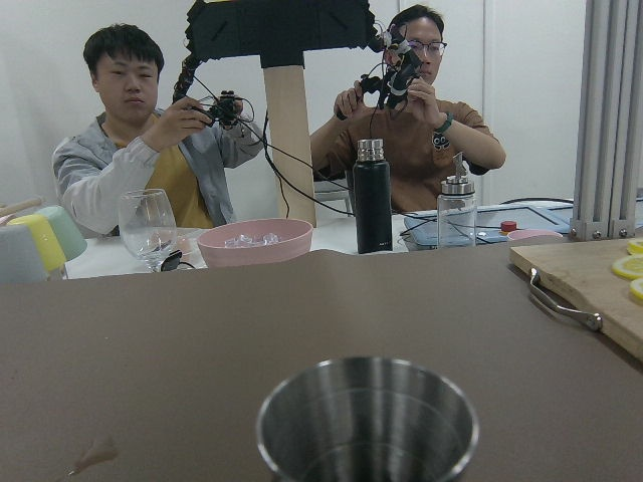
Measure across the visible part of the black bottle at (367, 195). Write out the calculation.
Actual size ≈ 7.0 cm
Edge pixels: (354, 196), (390, 195)
Size in pixels = √((390 − 354)² + (196 − 195)²) = 36 px
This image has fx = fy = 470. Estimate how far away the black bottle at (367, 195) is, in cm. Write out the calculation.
Depth = focal length × actual size / size in pixels = 470 × 7.0 / 36 = 91.4 cm
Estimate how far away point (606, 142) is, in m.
0.536
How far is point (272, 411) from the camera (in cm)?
21.2
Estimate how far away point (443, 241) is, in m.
0.737
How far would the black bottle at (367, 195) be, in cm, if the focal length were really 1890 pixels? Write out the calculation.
Depth = focal length × actual size / size in pixels = 1890 × 7.0 / 36 = 367.5 cm
